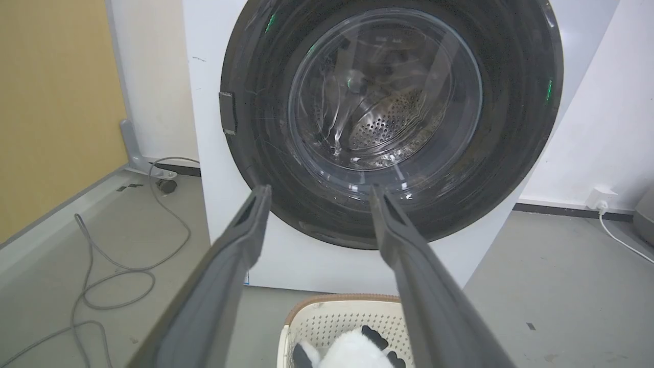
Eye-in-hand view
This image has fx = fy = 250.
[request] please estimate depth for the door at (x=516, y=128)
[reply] 369 millimeters.
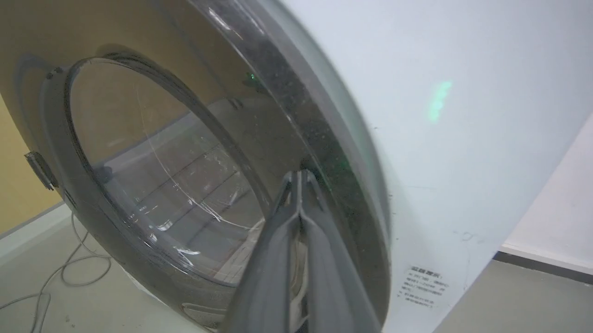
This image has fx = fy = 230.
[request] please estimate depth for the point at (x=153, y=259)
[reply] 359 millimeters.
